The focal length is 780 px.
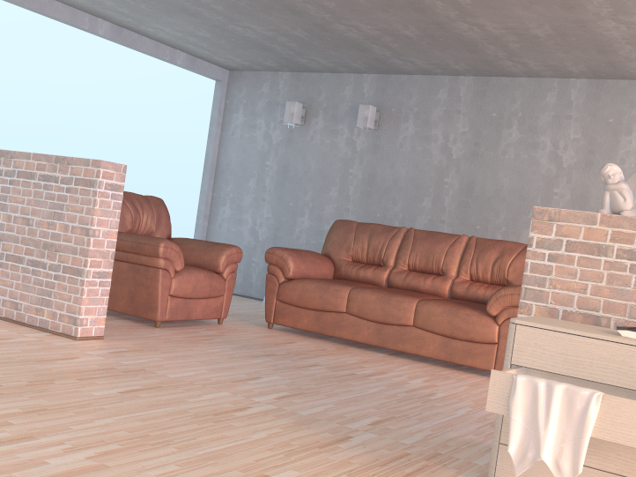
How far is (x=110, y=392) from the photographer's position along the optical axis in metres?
3.45

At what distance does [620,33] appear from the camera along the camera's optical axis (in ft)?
17.5

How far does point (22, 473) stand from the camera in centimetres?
233

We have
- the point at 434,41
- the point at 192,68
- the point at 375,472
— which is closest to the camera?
the point at 375,472

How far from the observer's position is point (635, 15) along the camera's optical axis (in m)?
4.90

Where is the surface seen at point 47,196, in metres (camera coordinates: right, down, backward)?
(-1.64, -0.26, -4.82)

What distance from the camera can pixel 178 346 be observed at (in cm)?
488

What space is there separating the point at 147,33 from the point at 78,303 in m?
3.77

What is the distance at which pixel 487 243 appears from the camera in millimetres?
6147

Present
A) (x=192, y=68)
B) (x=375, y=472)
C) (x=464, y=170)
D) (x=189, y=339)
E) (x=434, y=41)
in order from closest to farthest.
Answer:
(x=375, y=472)
(x=189, y=339)
(x=434, y=41)
(x=464, y=170)
(x=192, y=68)

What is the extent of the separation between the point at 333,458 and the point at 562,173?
4.65 m

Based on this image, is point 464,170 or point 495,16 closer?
point 495,16

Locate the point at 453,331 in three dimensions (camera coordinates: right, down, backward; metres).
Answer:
(0.94, 0.64, -5.37)

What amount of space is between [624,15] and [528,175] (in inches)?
86.5

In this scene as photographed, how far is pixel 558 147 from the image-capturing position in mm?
6830

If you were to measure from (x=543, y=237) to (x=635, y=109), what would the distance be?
390cm

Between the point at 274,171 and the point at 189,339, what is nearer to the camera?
the point at 189,339

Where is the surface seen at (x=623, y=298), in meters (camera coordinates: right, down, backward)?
(1.20, 0.23, -3.02)

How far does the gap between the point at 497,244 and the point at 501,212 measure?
40.8 inches

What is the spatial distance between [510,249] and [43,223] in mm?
3386

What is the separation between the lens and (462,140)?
7.31 m

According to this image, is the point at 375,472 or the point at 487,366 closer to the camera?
the point at 375,472

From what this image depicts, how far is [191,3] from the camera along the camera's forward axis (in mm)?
6266
